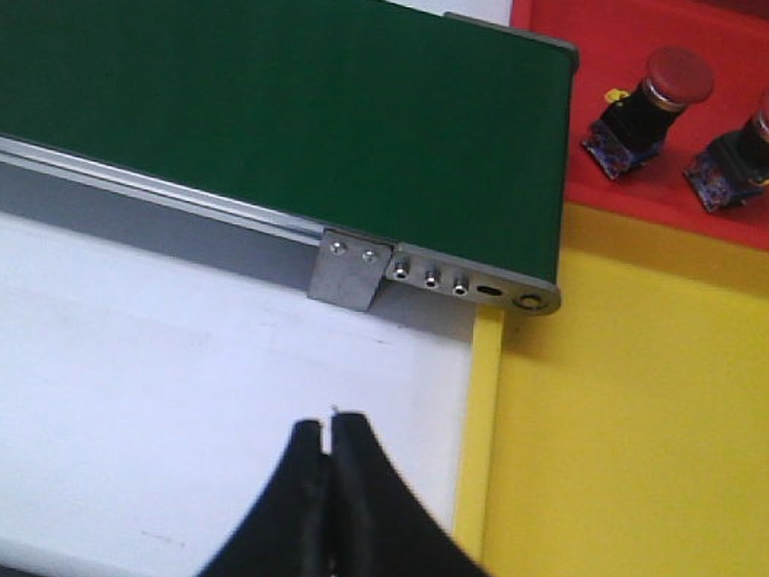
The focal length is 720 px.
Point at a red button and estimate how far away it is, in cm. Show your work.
Location: (679, 75)
Edges: (648, 75), (712, 75)
Apparent size = 712 − 648 = 64 px
Physical size ≈ 3.5 cm
Distance from the camera = focal length × physical size ÷ apparent size = 720 × 3.5 ÷ 64 = 39.4 cm
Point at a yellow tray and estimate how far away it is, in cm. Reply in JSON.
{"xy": [626, 504], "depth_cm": 35.3}
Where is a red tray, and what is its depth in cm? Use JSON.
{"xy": [624, 2], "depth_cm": 53.0}
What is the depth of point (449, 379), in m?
0.372
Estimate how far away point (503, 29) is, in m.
0.397
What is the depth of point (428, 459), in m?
0.351
